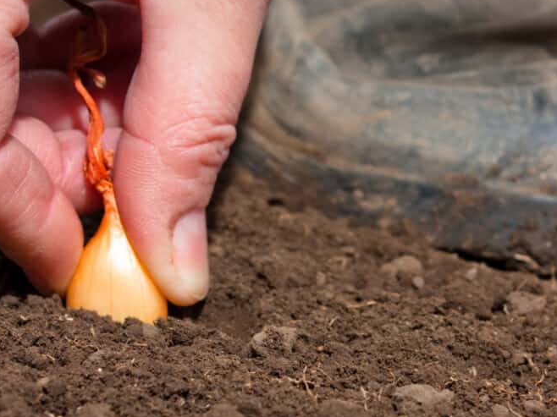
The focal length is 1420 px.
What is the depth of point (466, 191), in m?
0.338
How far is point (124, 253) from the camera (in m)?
0.290
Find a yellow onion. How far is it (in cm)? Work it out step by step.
Location: (110, 245)
Edge pixels: (79, 1), (120, 320)
Apparent span = √((120 - 79)² + (320 - 1)²) = 322 px
True span ≈ 6.6 cm
Depth = focal length · true span / apparent span = 1420 · 6.6 / 322 = 29.1 cm
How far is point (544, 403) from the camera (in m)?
0.265
